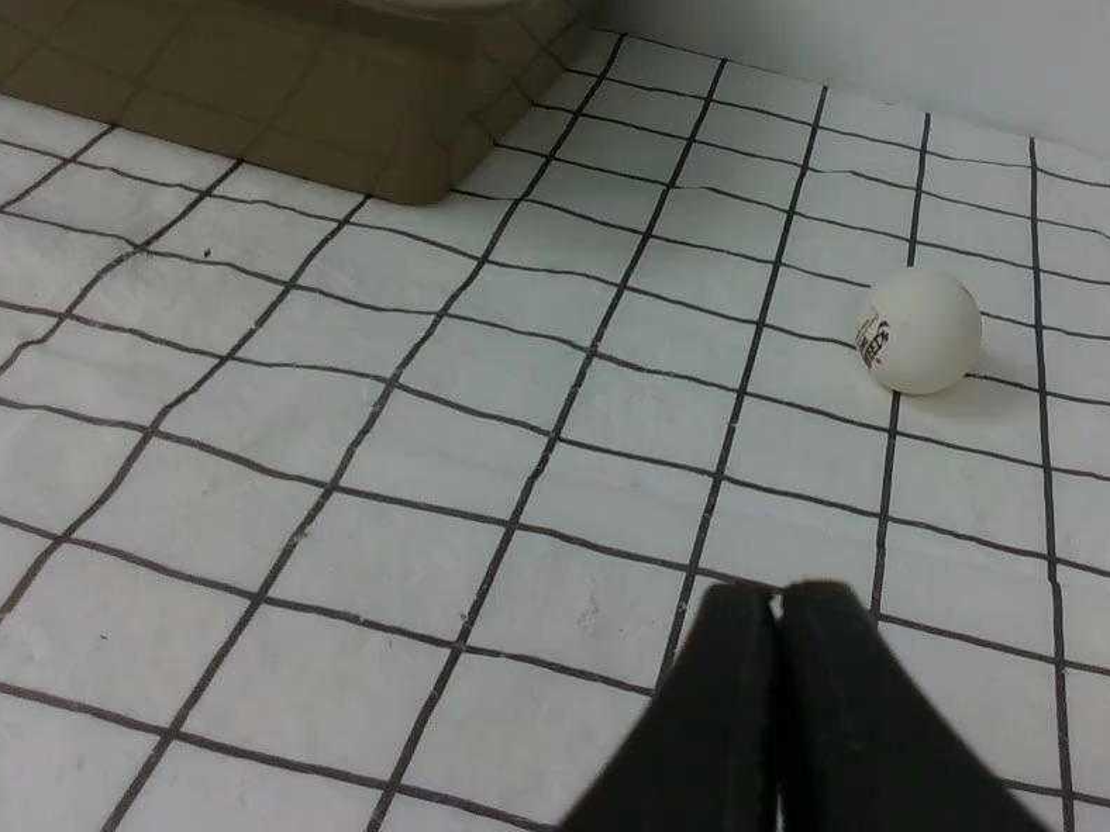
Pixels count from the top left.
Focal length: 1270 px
breadth of the ball located at column 917, row 341 - 4.0 cm
sensor-to-ball located at column 917, row 341 distance - 39.8 cm
